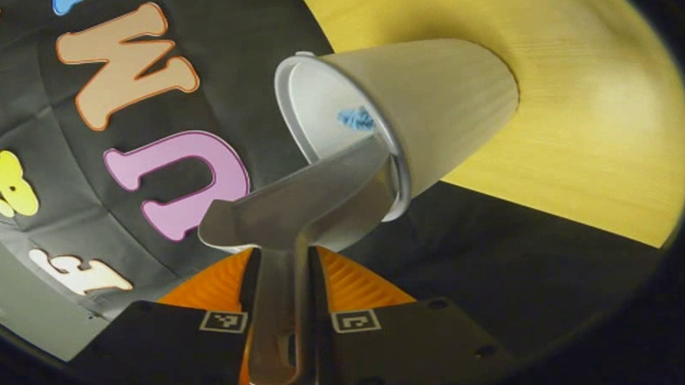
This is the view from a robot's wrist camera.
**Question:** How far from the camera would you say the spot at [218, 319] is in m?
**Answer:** 0.069 m

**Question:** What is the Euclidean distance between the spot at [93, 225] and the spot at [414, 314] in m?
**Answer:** 0.630 m

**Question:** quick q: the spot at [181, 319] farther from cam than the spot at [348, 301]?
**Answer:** No

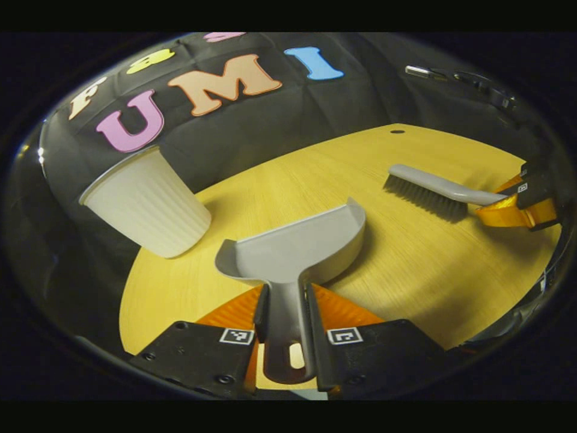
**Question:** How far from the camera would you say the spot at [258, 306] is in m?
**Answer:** 0.102 m

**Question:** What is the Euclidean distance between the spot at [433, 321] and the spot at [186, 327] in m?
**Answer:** 0.173 m

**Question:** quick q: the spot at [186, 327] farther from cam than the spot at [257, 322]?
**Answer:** No

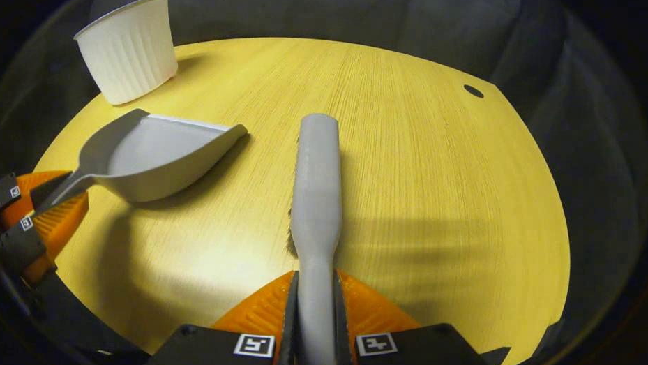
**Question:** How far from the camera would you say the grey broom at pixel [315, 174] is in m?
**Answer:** 0.143 m

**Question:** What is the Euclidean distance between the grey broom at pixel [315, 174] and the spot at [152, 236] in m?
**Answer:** 0.161 m

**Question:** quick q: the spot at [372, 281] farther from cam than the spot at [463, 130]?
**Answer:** No

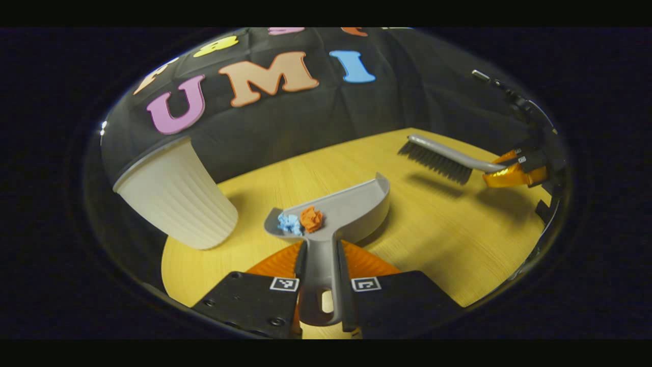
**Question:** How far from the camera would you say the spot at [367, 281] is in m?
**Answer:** 0.067 m

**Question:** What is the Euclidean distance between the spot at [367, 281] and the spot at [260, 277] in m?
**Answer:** 0.056 m

